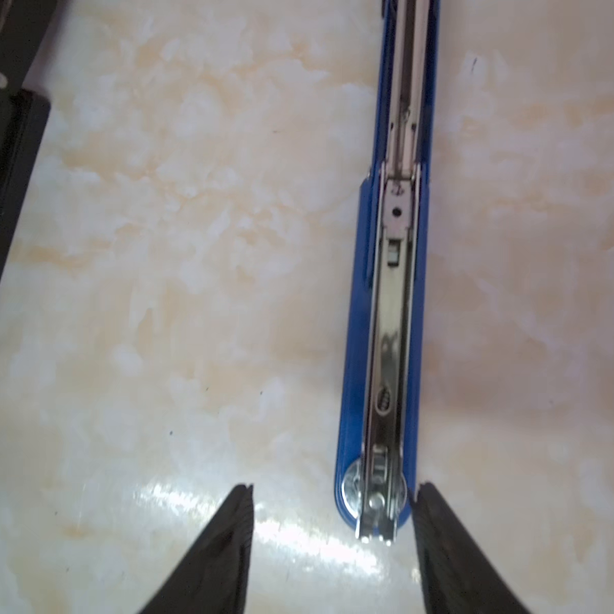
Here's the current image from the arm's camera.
How far ahead of the fingertips, along the approach axis, is the blue stapler at pixel [391, 319]? No need to be exact. 6 centimeters
Say whether the arm needs to shift left or right to align with the blue stapler at pixel [391, 319]. Right
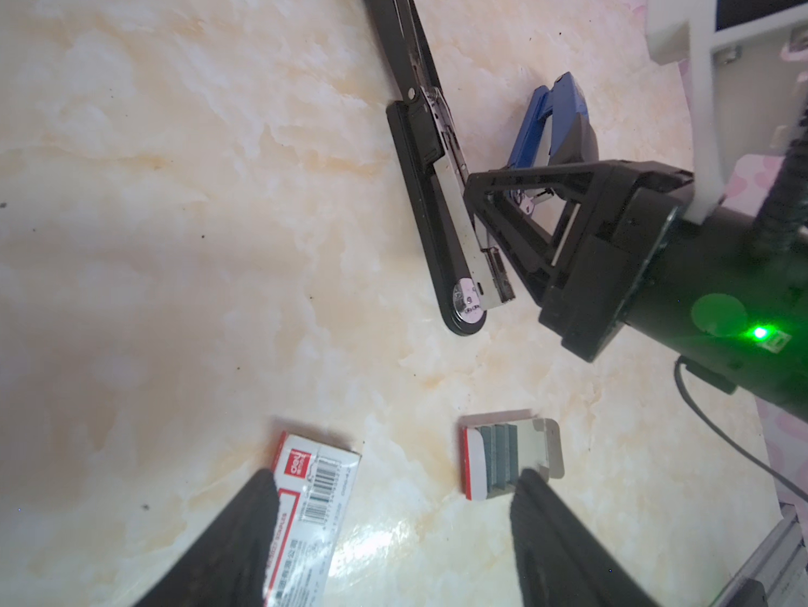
How far ahead of the fingertips, along the approach axis, is the green light at pixel [759, 332]? No need to be exact. 4 centimeters
Say whether the arm needs to shift left or right to align with the green light at pixel [759, 332]. Right
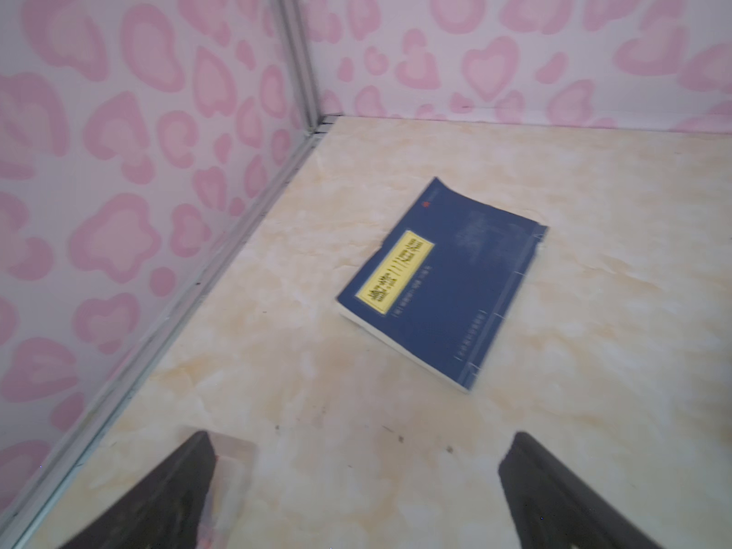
How far ahead of the fingertips, along the approach axis, is the book? No need to be exact. 18 centimeters
Say whether the arm needs to shift left or right to align with the book. Right
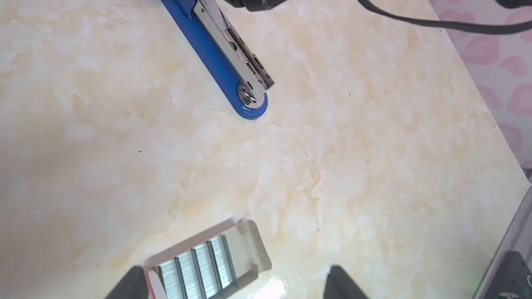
How far ahead of the fingertips, along the approach axis, is the shallow card tray at pixel [259, 252]? No need to be exact. 9 centimeters
Say whether the arm needs to shift left or right to align with the shallow card tray at pixel [259, 252]. Right
